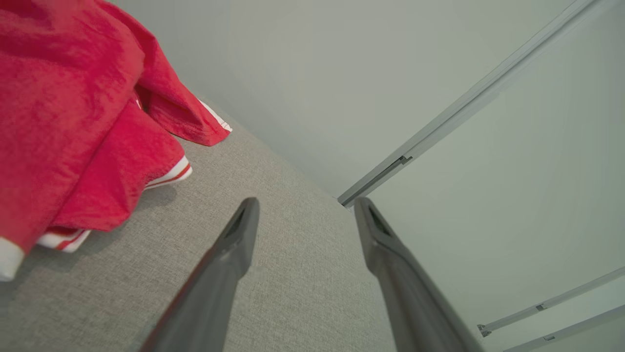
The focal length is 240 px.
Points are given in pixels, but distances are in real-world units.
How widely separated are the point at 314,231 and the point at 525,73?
68.7cm

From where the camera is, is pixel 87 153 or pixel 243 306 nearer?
pixel 87 153

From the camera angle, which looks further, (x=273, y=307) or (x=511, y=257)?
(x=511, y=257)

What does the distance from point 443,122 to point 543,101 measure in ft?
0.866

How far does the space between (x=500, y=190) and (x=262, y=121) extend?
78.4 cm

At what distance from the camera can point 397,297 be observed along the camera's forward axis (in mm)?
64

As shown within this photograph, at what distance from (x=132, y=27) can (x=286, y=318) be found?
11.86 inches

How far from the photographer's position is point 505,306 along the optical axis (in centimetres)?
108.8

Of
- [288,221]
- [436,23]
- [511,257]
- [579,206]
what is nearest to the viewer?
[288,221]

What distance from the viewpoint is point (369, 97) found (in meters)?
0.633

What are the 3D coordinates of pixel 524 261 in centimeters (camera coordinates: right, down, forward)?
(85.0, 30.8, 92.6)

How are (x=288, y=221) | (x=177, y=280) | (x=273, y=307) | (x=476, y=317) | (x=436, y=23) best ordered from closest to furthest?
(x=177, y=280)
(x=273, y=307)
(x=288, y=221)
(x=436, y=23)
(x=476, y=317)

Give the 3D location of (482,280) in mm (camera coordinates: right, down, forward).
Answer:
(727, 410, 999)

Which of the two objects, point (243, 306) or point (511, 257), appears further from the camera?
point (511, 257)

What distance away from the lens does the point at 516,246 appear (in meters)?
0.887

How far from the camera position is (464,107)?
2.095ft

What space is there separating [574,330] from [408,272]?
163.5 cm

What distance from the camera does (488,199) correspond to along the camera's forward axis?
0.786m

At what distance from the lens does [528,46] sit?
1.797 ft

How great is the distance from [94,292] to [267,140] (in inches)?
23.81

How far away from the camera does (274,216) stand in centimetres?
29.4

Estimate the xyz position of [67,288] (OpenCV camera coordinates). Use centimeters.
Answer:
(-14.2, 6.0, 13.1)

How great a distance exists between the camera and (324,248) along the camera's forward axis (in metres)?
0.326
